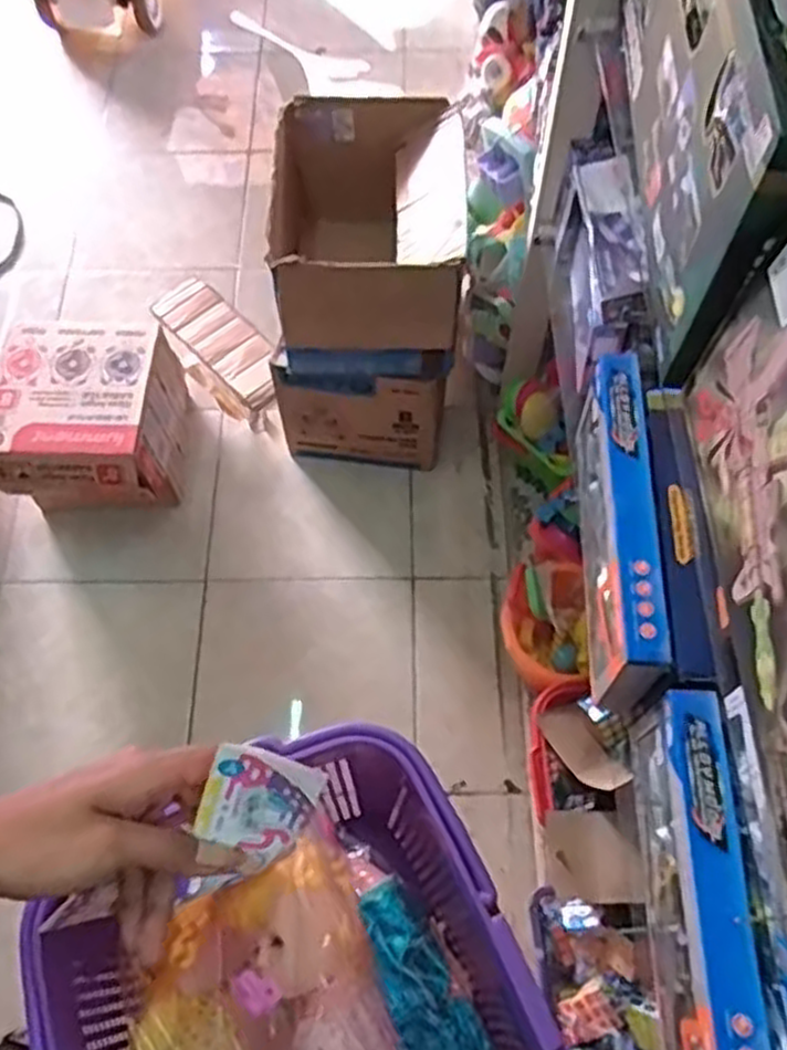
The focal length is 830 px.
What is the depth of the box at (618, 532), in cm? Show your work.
Opposite edges: (609, 354), (633, 707)
Real span ~ 37.9 cm
Span in the image = sqrt((633 - 609)**2 + (707 - 354)**2) = 354 px
Depth = focal length * real span / span in the image = 830 * 37.9 / 354 = 88.9 cm
